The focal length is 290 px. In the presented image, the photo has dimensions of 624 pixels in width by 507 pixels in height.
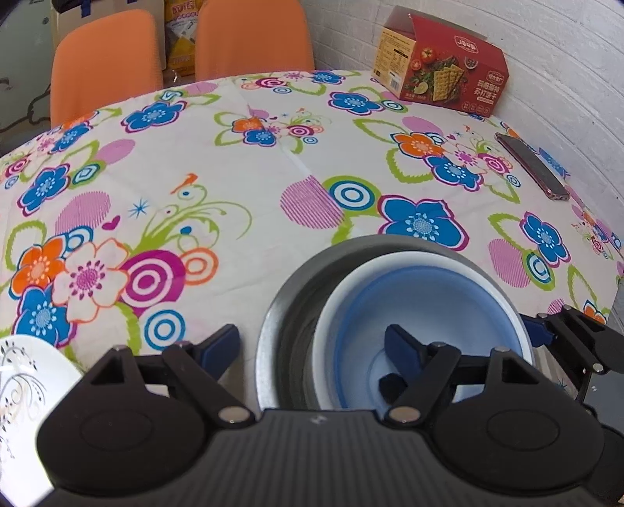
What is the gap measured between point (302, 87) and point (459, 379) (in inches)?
17.07

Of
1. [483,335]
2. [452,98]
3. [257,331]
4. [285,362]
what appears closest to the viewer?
[285,362]

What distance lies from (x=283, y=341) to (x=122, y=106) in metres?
0.42

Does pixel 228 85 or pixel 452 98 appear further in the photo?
pixel 452 98

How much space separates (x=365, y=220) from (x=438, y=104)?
14.07 inches

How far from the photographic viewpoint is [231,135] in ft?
0.91

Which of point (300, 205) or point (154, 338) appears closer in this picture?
point (154, 338)

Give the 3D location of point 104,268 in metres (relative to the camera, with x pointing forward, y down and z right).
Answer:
(0.164, 0.007, -0.155)

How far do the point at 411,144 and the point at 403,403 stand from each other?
1.052ft

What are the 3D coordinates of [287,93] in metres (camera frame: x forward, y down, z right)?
(0.363, -0.235, -0.050)

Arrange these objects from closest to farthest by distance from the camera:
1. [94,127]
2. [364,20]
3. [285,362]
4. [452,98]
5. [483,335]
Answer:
[285,362] < [483,335] < [94,127] < [452,98] < [364,20]

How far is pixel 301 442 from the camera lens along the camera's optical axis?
5.1cm

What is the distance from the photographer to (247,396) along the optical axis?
0.14 metres

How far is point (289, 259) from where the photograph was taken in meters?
0.19

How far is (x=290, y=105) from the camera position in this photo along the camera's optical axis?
33.8cm

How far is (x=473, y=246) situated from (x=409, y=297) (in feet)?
0.41

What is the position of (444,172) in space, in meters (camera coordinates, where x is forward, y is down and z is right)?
(0.295, -0.098, 0.137)

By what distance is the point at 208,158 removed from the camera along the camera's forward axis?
0.814 ft

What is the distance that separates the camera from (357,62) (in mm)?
789

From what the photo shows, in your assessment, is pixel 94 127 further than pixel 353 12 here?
No

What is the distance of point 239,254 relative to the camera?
7.50 inches

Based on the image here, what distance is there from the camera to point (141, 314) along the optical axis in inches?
5.98

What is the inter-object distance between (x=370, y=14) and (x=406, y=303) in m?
0.92
